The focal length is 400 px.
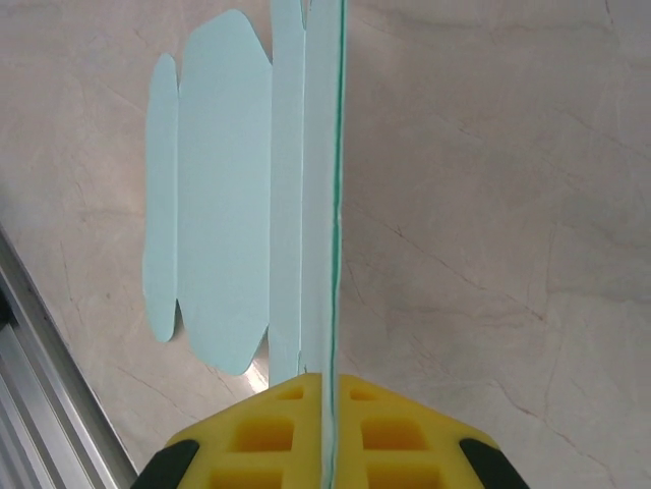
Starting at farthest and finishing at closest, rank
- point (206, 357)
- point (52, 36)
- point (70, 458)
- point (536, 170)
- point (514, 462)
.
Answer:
point (52, 36), point (70, 458), point (206, 357), point (536, 170), point (514, 462)

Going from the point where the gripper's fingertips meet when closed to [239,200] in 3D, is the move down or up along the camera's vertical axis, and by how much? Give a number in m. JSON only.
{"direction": "up", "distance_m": 0.065}

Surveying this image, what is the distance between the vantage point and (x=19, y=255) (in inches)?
13.93

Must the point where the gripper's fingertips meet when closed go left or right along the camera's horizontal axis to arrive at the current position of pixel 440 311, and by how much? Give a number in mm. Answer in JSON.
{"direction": "right", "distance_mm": 74}

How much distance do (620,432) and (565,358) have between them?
0.147ft

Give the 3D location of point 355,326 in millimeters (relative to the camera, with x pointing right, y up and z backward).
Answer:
(23, -53, -262)

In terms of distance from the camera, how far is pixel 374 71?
0.287 m

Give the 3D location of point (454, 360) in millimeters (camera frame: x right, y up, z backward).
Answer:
(81, -69, -243)

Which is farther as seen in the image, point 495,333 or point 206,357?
point 206,357

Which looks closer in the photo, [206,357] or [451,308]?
[451,308]

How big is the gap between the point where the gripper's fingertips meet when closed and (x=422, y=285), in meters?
0.174

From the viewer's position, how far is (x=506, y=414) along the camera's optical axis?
0.755 ft

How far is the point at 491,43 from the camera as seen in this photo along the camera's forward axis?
0.877 ft

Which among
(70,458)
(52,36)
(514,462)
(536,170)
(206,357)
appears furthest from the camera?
(52,36)

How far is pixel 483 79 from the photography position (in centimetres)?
26.5

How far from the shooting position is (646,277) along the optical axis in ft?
0.729

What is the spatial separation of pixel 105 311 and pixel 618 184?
1.212 ft

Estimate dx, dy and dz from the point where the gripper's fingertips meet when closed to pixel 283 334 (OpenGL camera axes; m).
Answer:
(-0.022, -0.014, -0.129)

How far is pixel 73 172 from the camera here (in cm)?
35.1

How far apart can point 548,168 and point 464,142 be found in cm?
5.3

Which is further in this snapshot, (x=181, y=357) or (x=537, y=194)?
(x=181, y=357)

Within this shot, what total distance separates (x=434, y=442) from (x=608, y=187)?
0.787ft

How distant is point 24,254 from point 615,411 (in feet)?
1.487

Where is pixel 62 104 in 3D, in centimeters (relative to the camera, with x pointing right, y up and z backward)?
(-24.0, 13.2, -36.8)

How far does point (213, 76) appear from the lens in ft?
0.962

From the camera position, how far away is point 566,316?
0.230 meters

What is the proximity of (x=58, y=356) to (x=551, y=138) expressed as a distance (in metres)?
0.397
